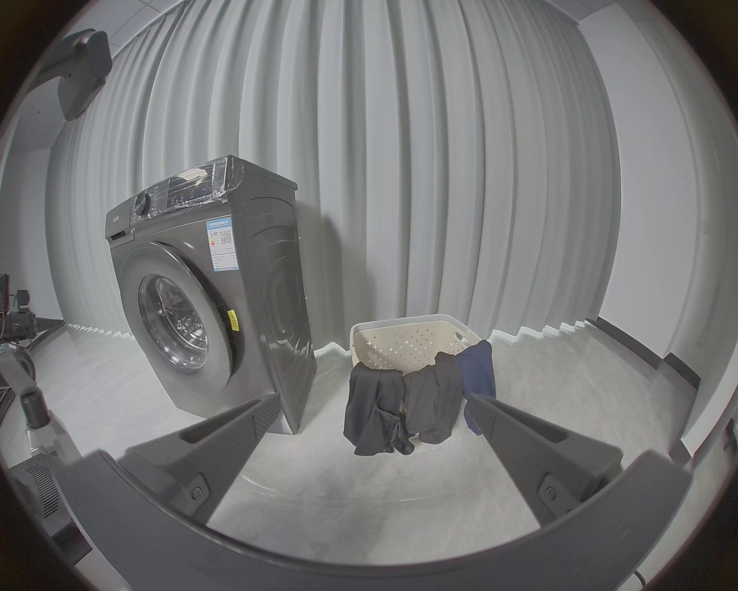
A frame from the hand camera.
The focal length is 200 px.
Estimate how far the pleated curtain at <462, 192> lies from the spot at <401, 466> in the physical scene. Answer in a sentence.
Answer: The straight-line distance between the spot at <401, 466> and the pleated curtain at <462, 192> is 1132 millimeters.
What is the direct line distance between the spot at <368, 460> and the spot at <533, 323>? Answer in a sentence.
Answer: Taking depth into account, the spot at <368, 460> and the spot at <533, 323> are 1312 millimeters apart.
Tell me the distance between the camera and the pleated curtain at <462, 192>. Answer in a sentence.
Answer: The camera sees the pleated curtain at <462, 192> at a depth of 842 millimeters.
Tell me how far into the scene the spot at <471, 185> sits, measured from the camera. Answer in a sentence.
Answer: Seen from the camera, the spot at <471, 185> lies at a depth of 805 millimeters.
How much distance separates the camera from the spot at <309, 224>? Answer in a sentence.
Answer: From where the picture was taken, the spot at <309, 224> is about 867 millimeters away.
